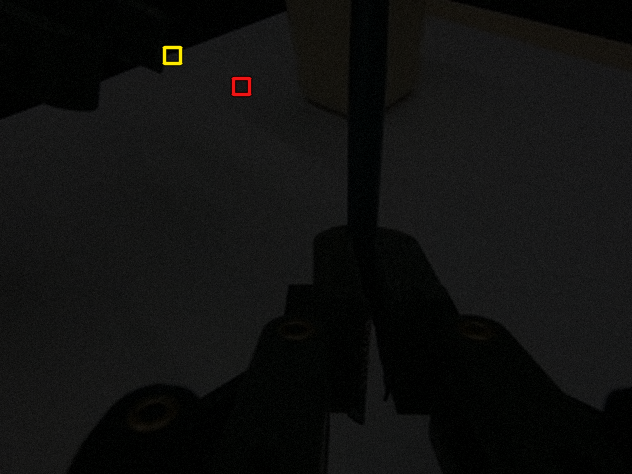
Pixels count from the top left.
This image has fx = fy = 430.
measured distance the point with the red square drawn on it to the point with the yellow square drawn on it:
12.2 cm
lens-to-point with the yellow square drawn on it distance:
46.8 cm
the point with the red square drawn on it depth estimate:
40.2 cm
